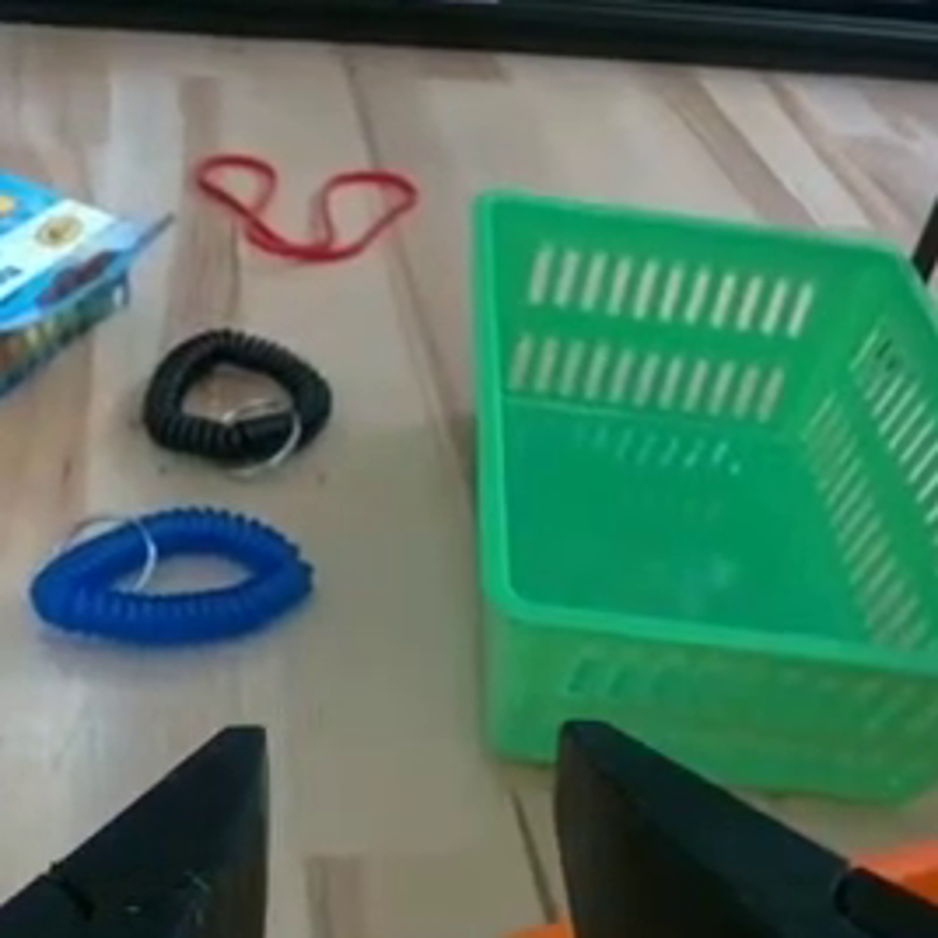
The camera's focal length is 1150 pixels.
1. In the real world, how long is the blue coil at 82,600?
59 mm.
